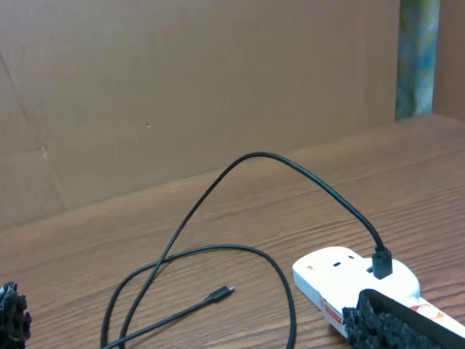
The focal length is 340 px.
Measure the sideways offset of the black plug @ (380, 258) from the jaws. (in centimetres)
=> 14.4 cm right
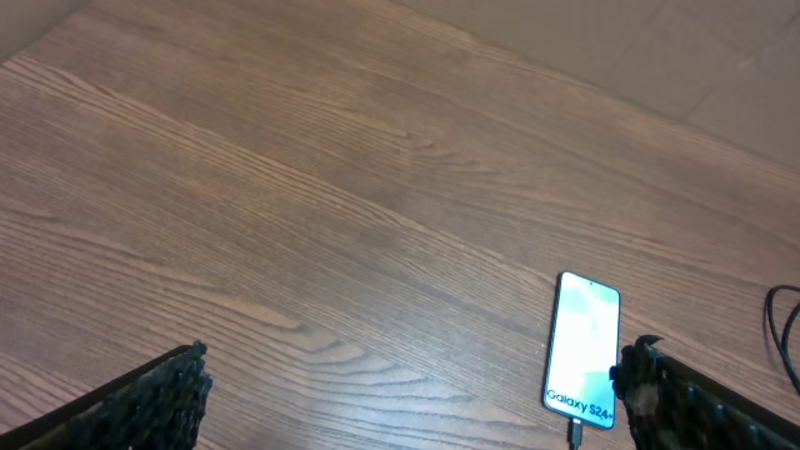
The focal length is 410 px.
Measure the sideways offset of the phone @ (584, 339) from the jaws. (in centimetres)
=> 20.1 cm right
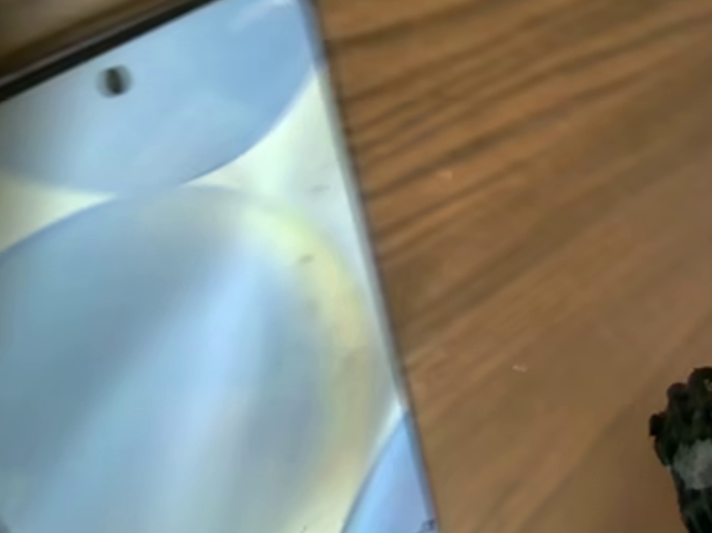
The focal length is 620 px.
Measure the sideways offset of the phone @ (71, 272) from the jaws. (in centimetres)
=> 3.7 cm left
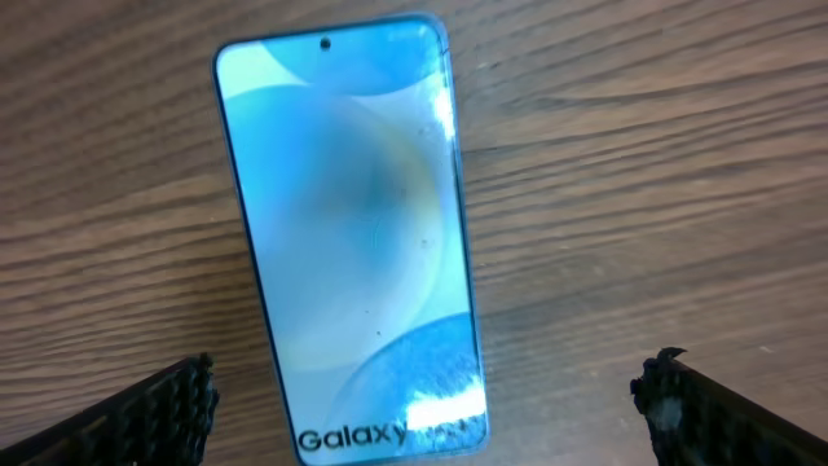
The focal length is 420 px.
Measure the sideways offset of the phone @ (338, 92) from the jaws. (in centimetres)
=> 2.4 cm left
